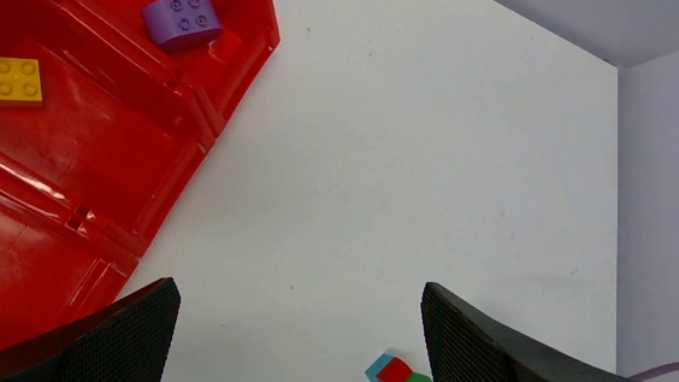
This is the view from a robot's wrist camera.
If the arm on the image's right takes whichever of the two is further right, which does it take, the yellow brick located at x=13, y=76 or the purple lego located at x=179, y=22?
the purple lego
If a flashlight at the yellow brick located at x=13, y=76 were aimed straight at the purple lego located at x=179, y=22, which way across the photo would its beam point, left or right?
right
